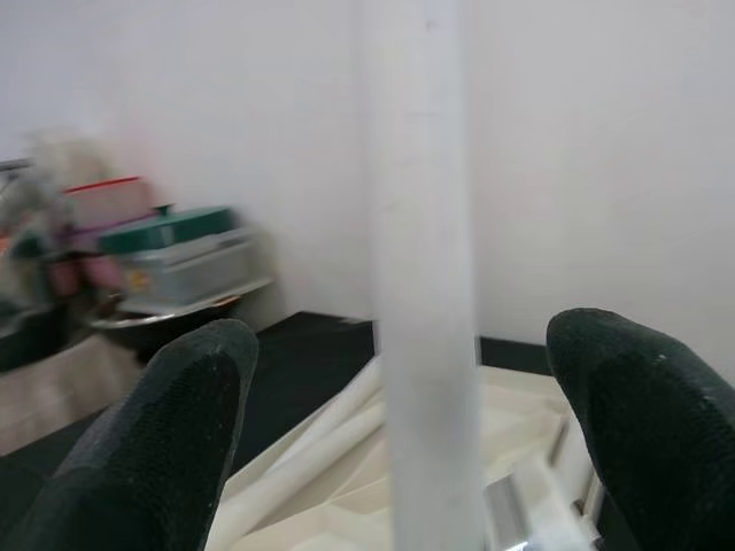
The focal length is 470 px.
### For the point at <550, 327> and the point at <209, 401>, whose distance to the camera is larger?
point at <550, 327>

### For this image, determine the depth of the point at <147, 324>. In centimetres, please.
87.8

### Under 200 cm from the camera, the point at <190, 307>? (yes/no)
Yes

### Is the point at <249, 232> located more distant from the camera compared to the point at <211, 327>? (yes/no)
Yes

